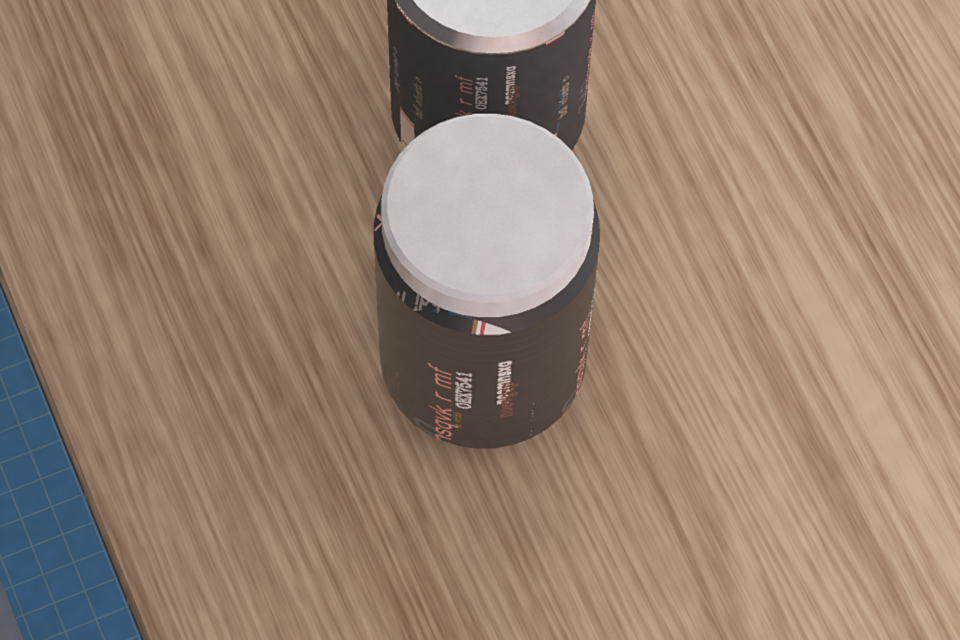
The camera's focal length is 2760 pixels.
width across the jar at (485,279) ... 7.2 centimeters
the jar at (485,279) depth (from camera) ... 88.4 centimeters
